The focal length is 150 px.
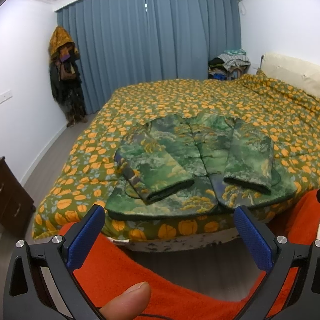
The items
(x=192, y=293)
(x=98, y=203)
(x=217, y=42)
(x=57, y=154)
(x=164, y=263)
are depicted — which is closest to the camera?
(x=192, y=293)

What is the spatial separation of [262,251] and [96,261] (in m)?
0.269

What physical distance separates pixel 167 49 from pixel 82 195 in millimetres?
2483

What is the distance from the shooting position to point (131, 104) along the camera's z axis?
1.109 m

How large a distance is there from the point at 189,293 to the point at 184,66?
268.6 cm

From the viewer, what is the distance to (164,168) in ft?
1.413

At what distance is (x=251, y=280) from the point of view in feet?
1.596

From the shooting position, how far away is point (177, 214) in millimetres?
318

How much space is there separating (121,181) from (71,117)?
241.7 cm

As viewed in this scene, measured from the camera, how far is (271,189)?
343 mm

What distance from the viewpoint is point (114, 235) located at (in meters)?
0.333

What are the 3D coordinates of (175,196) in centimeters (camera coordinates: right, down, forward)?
(3.9, 8.8, 36.8)

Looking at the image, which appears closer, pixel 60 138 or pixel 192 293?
pixel 192 293

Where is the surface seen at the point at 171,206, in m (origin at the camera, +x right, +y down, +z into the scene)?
(0.026, 0.105, 0.338)

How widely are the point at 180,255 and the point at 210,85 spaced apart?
160.3cm

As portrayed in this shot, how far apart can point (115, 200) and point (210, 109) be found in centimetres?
84.2

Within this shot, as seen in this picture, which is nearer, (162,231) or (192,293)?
(192,293)

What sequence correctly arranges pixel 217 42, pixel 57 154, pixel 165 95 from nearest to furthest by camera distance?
pixel 165 95
pixel 57 154
pixel 217 42

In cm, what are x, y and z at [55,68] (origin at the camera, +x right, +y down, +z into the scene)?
(-156.5, -134.9, 156.8)

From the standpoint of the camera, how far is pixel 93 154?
0.628m

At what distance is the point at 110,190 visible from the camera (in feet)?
1.507

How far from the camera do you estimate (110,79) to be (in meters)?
2.251

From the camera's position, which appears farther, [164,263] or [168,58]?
[168,58]
